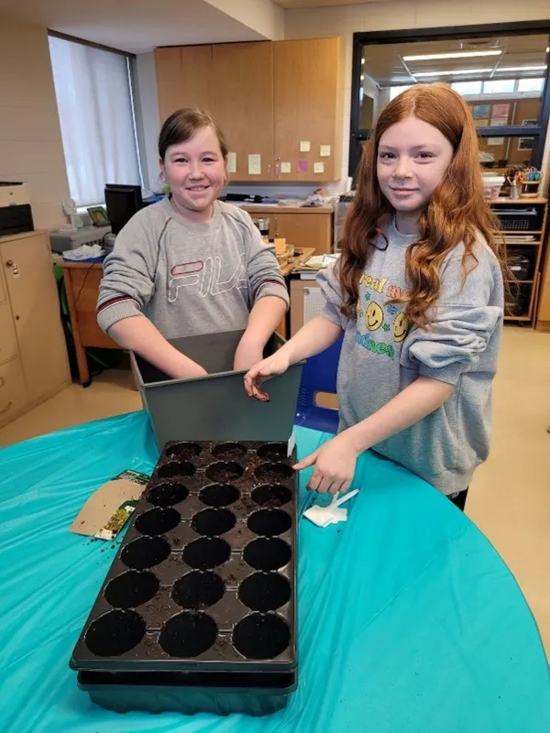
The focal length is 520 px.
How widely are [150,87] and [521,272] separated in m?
3.75

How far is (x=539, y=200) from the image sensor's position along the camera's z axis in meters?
4.00

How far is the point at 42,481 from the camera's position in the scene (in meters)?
1.05

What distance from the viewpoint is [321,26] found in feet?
14.9

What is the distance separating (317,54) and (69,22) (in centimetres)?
187

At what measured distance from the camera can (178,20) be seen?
3504mm

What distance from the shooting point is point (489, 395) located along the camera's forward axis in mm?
1074

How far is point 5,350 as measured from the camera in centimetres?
285

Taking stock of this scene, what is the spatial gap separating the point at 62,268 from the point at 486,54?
3.97 meters

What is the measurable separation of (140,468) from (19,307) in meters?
2.22

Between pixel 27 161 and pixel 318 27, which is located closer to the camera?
pixel 27 161

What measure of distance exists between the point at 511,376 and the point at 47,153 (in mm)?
3496

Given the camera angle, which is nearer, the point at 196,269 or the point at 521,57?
the point at 196,269

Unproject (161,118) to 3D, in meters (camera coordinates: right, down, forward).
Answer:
(-1.05, -2.29, 4.86)

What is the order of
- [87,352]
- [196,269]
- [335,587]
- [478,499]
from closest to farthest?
[335,587], [196,269], [478,499], [87,352]

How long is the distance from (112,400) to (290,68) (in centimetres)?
309

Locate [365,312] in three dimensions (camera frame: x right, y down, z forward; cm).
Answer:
(18, -11, 106)

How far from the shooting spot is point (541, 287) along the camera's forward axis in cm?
410

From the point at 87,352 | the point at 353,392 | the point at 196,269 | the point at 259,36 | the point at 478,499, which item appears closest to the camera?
the point at 353,392

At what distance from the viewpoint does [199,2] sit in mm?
3039

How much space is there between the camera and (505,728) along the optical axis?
60 cm

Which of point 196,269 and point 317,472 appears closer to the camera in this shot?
point 317,472

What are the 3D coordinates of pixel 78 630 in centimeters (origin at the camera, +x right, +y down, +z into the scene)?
(-28, 37, 74)
